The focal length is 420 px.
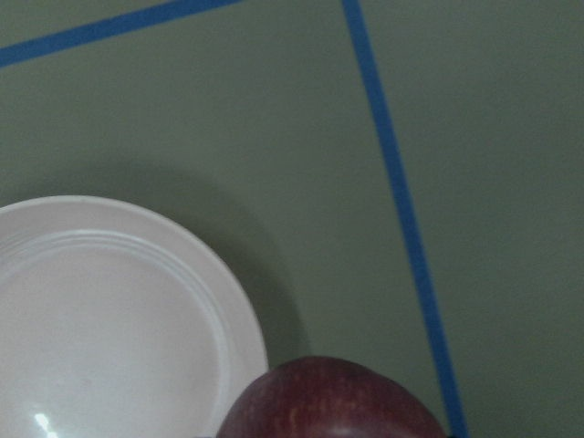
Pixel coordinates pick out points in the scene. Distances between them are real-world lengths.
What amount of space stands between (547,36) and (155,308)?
28.0 centimetres

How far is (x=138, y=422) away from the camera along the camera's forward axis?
23.8cm

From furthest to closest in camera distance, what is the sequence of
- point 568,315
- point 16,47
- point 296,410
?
point 568,315, point 16,47, point 296,410

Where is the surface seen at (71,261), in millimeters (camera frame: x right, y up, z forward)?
(-121, -22, 232)

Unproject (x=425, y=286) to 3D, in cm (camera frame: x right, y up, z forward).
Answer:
(7.9, -3.9, 25.2)

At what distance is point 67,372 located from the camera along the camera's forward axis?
0.23 metres

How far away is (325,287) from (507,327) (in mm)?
115

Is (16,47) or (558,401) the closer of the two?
(16,47)

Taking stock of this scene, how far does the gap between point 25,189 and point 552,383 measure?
0.33 meters

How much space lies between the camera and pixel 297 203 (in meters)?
0.25

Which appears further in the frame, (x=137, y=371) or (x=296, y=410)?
(x=137, y=371)

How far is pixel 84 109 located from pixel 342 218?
15.9cm

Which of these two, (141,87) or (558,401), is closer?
(141,87)

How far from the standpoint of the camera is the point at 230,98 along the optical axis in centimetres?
24.2

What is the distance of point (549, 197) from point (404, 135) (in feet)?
0.32

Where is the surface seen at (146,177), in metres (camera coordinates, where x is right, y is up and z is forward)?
(-0.082, 0.025, 0.240)

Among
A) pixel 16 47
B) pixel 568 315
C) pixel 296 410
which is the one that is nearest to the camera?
pixel 296 410

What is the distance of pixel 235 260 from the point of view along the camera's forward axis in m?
0.24

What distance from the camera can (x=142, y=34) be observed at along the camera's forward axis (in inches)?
9.36

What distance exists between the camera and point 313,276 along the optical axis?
0.812 ft

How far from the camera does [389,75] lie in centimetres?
24.7

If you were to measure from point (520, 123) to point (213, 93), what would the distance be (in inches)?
7.17

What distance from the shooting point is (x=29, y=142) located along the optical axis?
236mm
